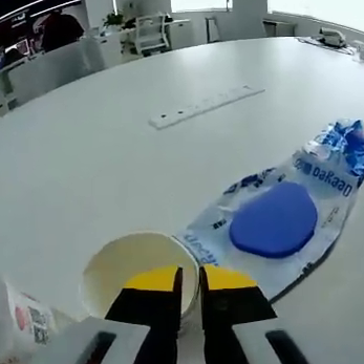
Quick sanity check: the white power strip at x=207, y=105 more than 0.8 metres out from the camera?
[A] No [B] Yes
[A] No
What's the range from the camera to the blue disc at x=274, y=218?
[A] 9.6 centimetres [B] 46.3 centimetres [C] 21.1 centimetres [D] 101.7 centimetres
[C] 21.1 centimetres
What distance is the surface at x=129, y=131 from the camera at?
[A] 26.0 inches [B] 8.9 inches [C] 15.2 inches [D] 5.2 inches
[C] 15.2 inches
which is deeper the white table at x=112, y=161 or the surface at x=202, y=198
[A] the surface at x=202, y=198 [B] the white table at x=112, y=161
[B] the white table at x=112, y=161
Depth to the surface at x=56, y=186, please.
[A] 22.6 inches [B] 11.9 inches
[B] 11.9 inches
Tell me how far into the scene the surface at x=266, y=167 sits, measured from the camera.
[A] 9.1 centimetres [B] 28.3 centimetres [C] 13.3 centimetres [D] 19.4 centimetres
[B] 28.3 centimetres
